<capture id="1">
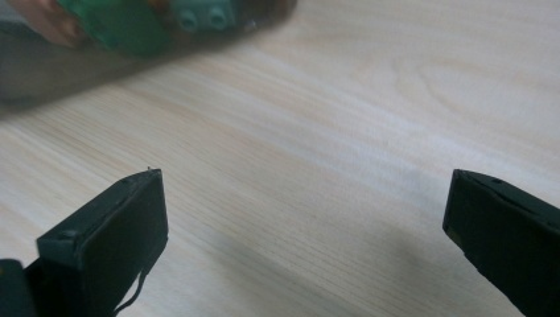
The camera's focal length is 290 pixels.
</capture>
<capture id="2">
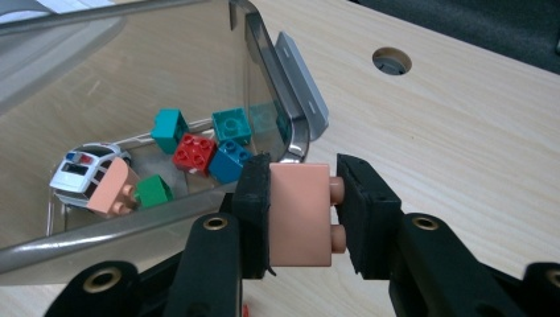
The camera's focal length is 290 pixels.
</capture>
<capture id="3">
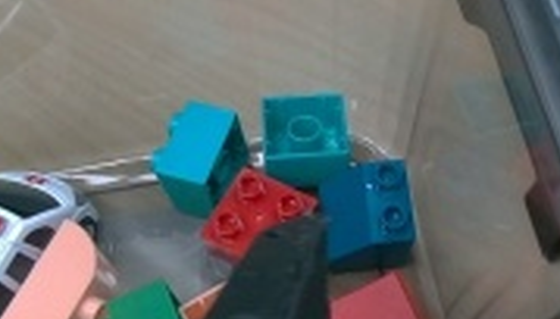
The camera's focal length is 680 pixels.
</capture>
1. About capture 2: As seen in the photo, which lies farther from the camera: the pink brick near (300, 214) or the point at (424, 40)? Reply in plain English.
The point at (424, 40), I'd say.
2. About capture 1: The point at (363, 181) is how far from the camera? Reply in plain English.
Estimated at 4.8 inches.
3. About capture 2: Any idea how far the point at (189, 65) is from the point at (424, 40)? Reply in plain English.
12.3 inches
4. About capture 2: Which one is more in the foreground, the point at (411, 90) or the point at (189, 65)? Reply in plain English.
the point at (189, 65)
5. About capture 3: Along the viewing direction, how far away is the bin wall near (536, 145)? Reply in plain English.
It's roughly 5.8 inches from the lens.
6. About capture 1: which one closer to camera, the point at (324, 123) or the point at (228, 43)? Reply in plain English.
It looks like the point at (324, 123) is nearer.
